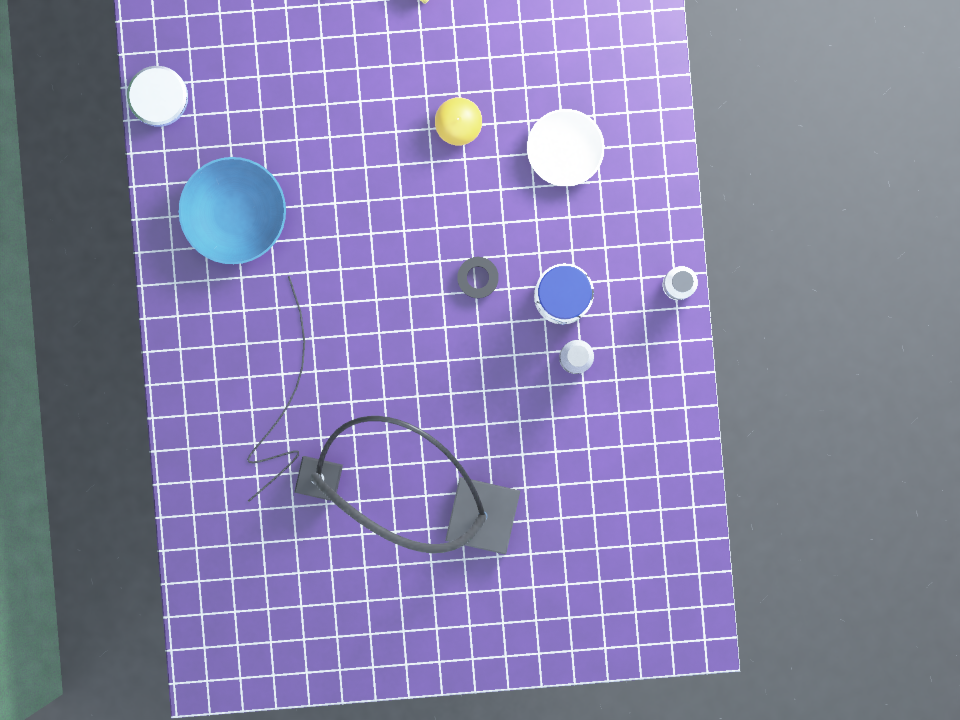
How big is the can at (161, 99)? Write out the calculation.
True span: about 8.7 cm
Edge pixels: (136, 74), (179, 117)
Span in pixels = sqrt((179 - 136)^2 + (117 - 74)^2) = 61 px
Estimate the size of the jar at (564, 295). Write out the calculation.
True span: about 8.2 cm
Edge pixels: (564, 264), (564, 323)
Span in pixels = 323 - 264 = 59 px
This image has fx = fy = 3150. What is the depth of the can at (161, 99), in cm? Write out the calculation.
Depth = focal length * true span / span in pixels = 3150 * 8.7 / 61 = 449.3 cm
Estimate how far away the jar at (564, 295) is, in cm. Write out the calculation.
Depth = focal length * true span / span in pixels = 3150 * 8.2 / 59 = 437.8 cm
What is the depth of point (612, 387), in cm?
453.6
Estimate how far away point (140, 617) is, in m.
5.273
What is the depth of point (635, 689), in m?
5.270
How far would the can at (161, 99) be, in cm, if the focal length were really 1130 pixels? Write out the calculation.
Depth = focal length * true span / span in pixels = 1130 * 8.7 / 61 = 161.2 cm
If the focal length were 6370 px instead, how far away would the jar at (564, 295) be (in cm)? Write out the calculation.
Depth = focal length * true span / span in pixels = 6370 * 8.2 / 59 = 885.3 cm
